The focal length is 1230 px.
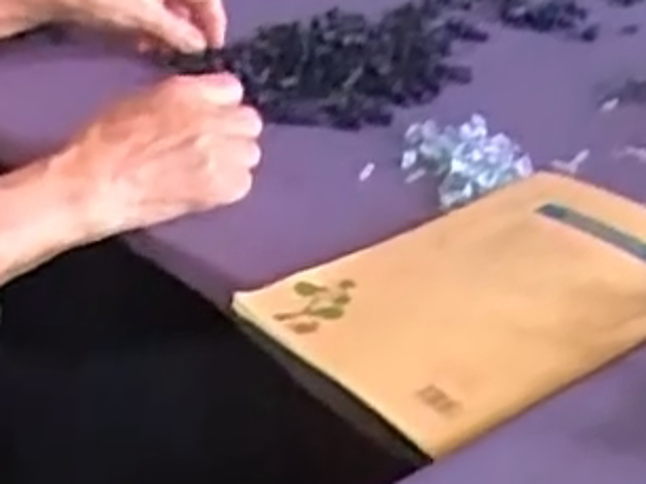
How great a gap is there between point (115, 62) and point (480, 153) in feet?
1.041

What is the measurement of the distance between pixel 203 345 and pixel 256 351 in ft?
0.106

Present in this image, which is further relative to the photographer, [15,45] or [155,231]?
[15,45]

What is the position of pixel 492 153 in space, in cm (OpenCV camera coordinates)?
(10.1, -5.3, 74.2)

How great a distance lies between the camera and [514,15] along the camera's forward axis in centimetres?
96.2

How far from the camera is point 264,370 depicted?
2.450 ft

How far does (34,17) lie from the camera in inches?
34.80

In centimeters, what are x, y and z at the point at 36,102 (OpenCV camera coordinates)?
(-21.7, -10.6, 92.4)

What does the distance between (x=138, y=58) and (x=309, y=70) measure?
147 mm

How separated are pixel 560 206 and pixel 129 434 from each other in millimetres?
292

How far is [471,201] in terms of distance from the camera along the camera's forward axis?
672 millimetres

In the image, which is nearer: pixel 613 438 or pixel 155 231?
pixel 613 438

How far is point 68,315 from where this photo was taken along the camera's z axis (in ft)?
2.277

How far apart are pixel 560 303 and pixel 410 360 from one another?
0.083m

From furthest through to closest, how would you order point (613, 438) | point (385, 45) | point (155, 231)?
point (385, 45), point (155, 231), point (613, 438)

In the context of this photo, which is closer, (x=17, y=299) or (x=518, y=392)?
(x=518, y=392)

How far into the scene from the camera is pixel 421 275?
23.23 inches

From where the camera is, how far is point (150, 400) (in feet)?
2.426

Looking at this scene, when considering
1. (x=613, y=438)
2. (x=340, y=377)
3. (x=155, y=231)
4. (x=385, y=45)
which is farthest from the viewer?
(x=385, y=45)

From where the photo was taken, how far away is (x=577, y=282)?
23.00 inches

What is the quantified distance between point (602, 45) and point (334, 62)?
206 millimetres

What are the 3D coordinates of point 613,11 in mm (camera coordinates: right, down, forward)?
(230, -183, 994)

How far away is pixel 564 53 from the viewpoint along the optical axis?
0.907 meters
